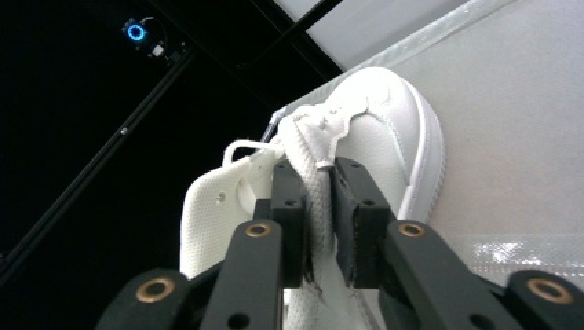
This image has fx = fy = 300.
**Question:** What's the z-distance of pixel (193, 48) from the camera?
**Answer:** 125.0 centimetres

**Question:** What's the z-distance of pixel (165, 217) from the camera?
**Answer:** 112.2 centimetres

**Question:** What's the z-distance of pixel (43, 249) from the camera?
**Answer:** 89.1 centimetres

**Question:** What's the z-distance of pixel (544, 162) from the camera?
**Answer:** 13.9 centimetres

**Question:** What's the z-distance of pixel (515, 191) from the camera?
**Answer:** 14.1 centimetres

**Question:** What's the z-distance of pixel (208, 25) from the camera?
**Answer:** 125.7 centimetres

